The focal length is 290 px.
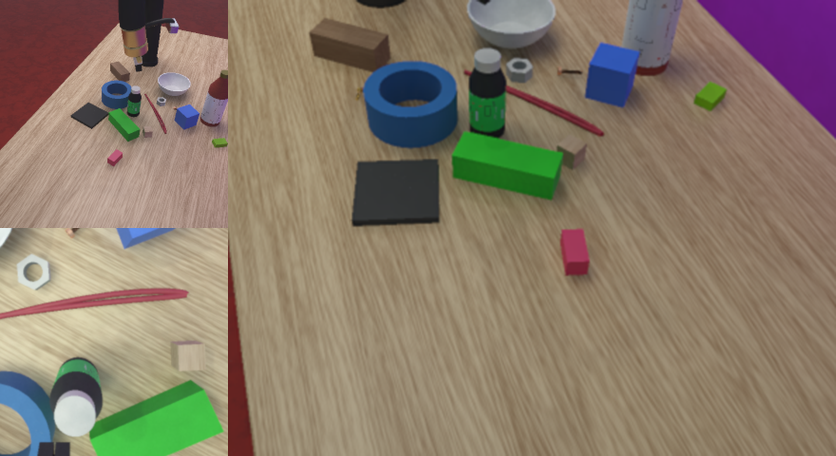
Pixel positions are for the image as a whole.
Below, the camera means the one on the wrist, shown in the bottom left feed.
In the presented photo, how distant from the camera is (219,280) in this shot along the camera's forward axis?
0.324 m

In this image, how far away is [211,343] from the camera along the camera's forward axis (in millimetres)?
333

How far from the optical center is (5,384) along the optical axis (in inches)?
10.59

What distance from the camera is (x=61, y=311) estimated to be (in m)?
0.311

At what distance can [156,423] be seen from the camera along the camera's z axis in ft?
0.988

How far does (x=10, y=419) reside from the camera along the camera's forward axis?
1.055 ft

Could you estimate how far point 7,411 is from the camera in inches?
12.60
